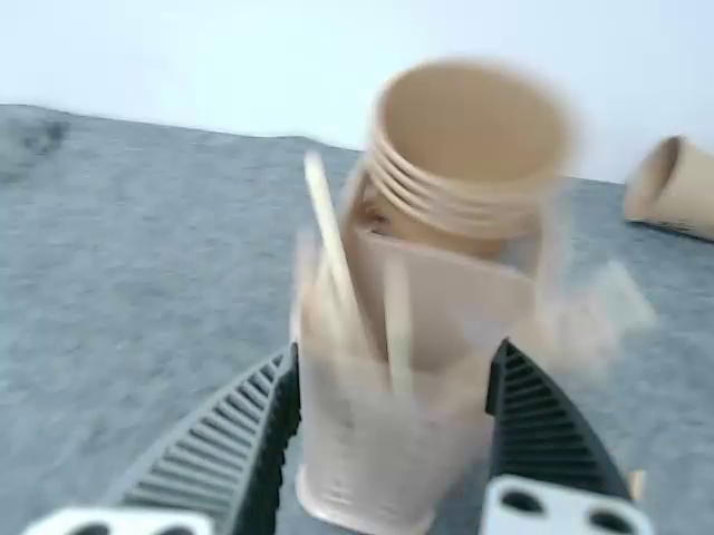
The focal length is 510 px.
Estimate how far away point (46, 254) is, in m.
0.30
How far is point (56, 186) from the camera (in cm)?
32.8
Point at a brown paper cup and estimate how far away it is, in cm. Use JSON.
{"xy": [671, 190], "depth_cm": 37.0}
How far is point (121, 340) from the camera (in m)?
0.27
